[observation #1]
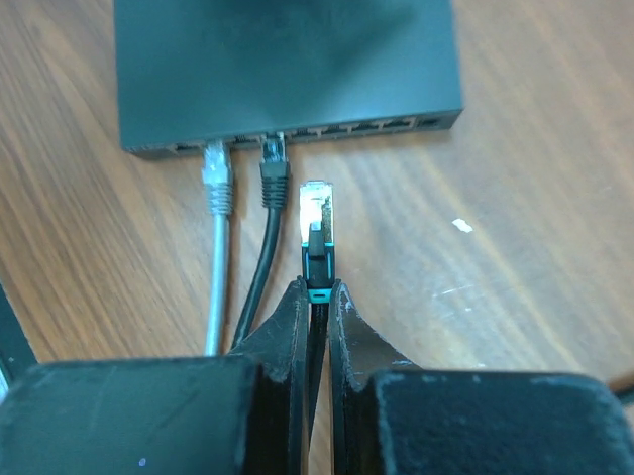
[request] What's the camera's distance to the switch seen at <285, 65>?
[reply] around 181 millimetres
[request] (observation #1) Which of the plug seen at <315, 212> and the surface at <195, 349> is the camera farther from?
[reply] the surface at <195, 349>
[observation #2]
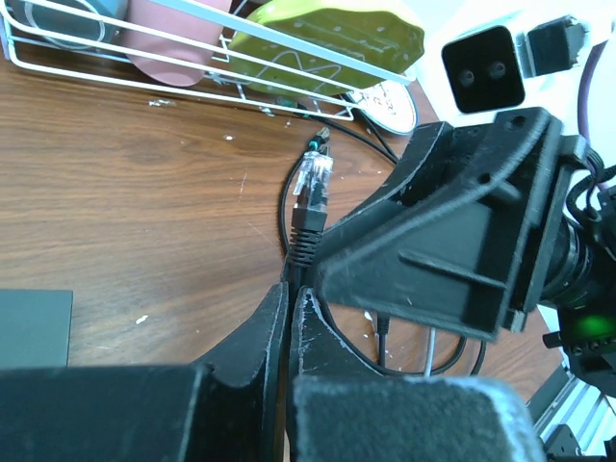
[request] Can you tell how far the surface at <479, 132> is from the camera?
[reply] around 188 millimetres
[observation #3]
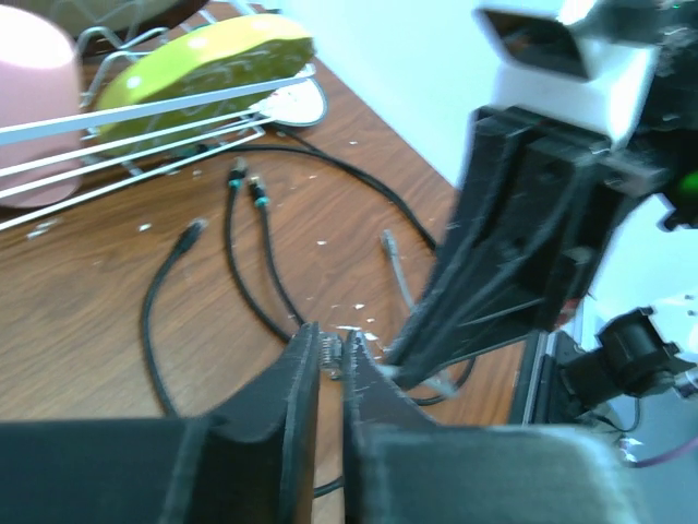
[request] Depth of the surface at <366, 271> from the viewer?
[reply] around 490 millimetres
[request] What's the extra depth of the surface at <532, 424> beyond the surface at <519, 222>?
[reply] around 299 millimetres
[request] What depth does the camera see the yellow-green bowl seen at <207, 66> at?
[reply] around 272 millimetres
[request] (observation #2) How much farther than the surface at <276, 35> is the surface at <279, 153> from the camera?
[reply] around 115 millimetres
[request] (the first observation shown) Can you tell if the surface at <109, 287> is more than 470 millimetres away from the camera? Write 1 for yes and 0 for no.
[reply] 0
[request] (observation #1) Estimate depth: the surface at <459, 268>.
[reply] around 190 millimetres
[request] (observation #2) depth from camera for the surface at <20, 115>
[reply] around 268 millimetres
